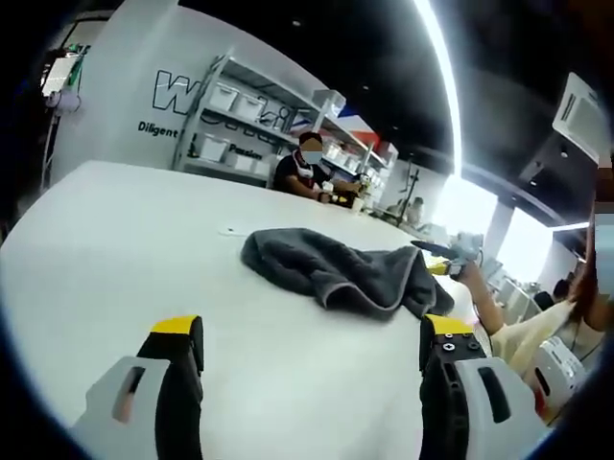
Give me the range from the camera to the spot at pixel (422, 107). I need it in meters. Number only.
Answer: 2.653
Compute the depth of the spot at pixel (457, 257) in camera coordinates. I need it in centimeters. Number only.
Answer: 42.2
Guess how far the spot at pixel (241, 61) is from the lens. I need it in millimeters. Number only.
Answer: 1426
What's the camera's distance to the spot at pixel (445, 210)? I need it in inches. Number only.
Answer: 195.0
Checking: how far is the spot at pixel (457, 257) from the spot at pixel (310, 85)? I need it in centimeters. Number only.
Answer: 340.9
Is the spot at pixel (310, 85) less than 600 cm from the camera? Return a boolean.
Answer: True
